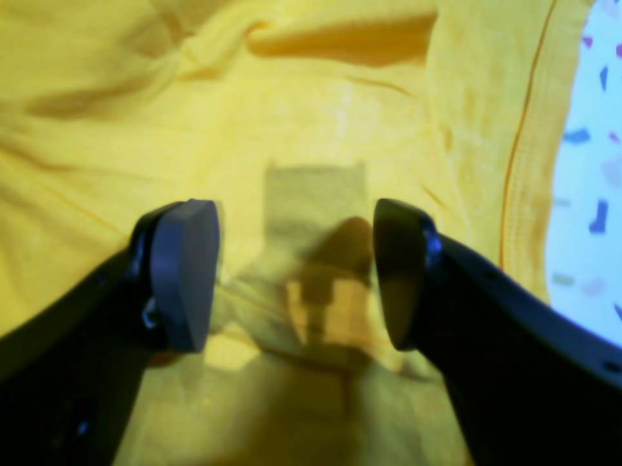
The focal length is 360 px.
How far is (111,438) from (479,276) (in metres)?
0.084

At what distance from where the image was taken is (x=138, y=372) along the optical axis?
0.267 ft

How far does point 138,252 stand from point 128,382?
0.097ft

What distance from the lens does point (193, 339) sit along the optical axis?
0.286 ft

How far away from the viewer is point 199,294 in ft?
0.306

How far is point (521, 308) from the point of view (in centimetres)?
6.6

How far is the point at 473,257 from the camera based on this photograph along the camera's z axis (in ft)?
0.268

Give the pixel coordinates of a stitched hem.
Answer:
(521, 161)

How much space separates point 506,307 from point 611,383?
0.018 metres

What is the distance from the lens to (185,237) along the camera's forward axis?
0.084 meters

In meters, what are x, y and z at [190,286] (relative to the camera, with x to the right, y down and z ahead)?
(-0.030, 0.013, 0.087)

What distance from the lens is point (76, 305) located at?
66 millimetres

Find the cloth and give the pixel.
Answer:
(69,161)

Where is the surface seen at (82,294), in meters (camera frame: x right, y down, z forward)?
(-0.047, 0.013, 0.070)

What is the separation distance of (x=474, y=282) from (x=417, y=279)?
15 mm

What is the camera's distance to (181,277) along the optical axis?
81 mm
